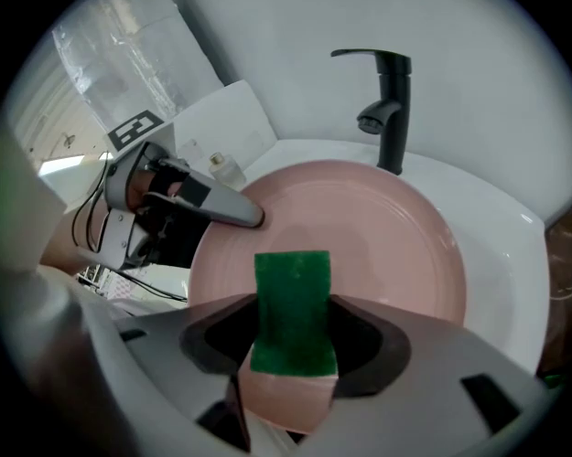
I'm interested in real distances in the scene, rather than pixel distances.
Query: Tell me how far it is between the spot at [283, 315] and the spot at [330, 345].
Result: 4.3cm
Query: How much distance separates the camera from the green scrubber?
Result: 9.4cm
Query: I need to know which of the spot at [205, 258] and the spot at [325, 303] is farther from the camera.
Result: the spot at [205, 258]
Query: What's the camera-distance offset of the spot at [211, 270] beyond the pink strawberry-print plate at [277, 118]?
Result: There isn't a pink strawberry-print plate in this view.
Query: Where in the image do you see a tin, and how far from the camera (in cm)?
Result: I can't find the tin in this picture.
